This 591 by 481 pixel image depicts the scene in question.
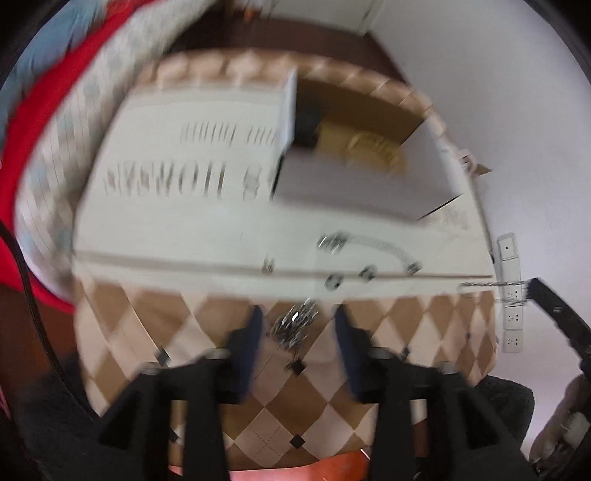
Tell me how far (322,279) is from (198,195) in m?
0.139

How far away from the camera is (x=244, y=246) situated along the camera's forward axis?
0.633ft

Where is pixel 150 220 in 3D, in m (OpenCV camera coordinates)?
(-0.136, -0.028, 0.178)

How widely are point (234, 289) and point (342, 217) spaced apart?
12.3 centimetres

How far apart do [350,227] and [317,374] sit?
143mm

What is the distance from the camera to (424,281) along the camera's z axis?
0.749 feet

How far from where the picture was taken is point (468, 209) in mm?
286

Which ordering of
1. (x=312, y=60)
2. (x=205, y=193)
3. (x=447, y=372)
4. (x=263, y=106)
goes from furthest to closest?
1. (x=312, y=60)
2. (x=263, y=106)
3. (x=205, y=193)
4. (x=447, y=372)

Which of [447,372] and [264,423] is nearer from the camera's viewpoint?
[447,372]

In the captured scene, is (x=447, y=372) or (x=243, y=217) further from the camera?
(x=243, y=217)

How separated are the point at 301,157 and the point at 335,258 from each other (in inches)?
3.99

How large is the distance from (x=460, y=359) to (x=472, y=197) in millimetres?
265

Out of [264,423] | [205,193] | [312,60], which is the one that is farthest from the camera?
[312,60]

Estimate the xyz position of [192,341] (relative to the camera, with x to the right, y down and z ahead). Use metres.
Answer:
(-0.086, 0.074, 0.162)

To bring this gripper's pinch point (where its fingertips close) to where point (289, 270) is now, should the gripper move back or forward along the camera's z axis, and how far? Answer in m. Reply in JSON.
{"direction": "forward", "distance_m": 0.066}

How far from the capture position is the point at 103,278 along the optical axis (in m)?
0.153

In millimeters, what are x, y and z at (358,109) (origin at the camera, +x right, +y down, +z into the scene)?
(71, -162, 217)

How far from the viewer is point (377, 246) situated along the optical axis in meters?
0.223

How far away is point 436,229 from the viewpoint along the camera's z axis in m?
0.252

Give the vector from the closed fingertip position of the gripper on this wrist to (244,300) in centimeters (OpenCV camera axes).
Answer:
(-4.3, 0.6, 5.1)

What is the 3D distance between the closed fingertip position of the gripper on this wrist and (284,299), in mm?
60

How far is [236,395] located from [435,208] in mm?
232

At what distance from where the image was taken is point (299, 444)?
15.6cm

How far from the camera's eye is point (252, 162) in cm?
21.5

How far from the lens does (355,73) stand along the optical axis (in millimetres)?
308

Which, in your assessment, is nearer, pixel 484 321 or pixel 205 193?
pixel 205 193

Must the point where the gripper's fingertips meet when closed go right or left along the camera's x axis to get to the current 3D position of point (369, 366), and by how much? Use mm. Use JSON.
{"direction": "right", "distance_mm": 28}
